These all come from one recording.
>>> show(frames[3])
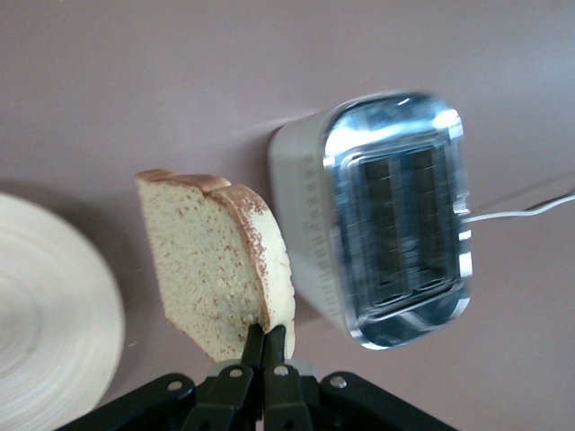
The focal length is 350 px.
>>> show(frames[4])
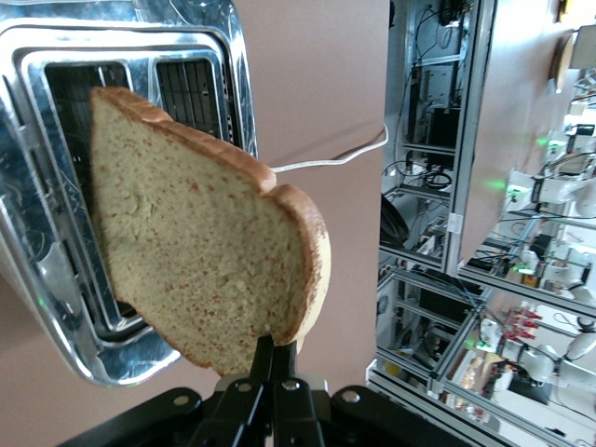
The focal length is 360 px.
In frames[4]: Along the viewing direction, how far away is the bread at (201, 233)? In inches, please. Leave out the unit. 6.3
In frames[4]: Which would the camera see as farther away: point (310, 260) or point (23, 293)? point (23, 293)
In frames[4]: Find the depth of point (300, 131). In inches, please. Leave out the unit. 21.5
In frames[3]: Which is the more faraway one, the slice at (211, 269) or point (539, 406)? point (539, 406)
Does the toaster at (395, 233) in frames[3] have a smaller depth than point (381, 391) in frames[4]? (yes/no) yes
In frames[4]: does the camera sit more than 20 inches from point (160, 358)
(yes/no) no
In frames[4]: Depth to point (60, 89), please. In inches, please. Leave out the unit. 6.6
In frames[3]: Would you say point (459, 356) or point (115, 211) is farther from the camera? point (459, 356)
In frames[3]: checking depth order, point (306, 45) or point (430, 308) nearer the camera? point (430, 308)
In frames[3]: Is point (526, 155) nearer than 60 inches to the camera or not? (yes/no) yes
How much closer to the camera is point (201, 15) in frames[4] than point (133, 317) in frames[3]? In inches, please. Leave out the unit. 9.4
